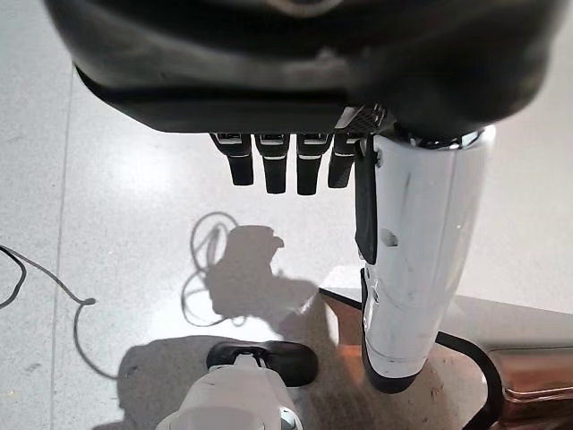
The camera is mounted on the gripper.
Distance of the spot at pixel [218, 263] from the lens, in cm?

52.1

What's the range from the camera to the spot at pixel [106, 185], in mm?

524

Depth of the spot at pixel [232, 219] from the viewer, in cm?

55.2

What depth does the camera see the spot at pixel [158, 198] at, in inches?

21.1

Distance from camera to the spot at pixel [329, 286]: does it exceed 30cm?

yes

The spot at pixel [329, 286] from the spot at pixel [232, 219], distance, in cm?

22.2

